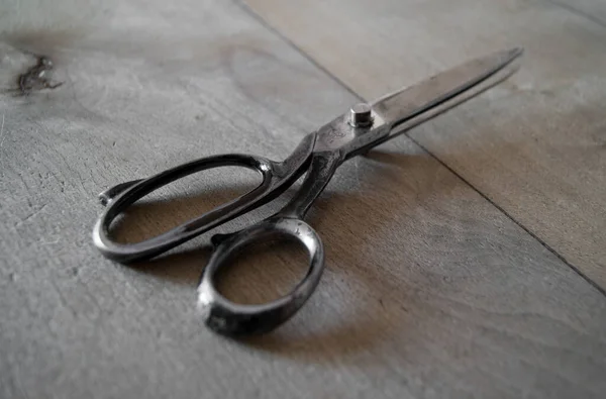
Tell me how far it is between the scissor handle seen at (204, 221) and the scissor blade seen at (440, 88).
0.133 m

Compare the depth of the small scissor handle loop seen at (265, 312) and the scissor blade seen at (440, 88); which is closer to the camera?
the small scissor handle loop

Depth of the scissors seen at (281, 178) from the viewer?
0.353 m

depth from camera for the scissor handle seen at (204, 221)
0.330 m

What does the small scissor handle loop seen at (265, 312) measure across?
0.039 m

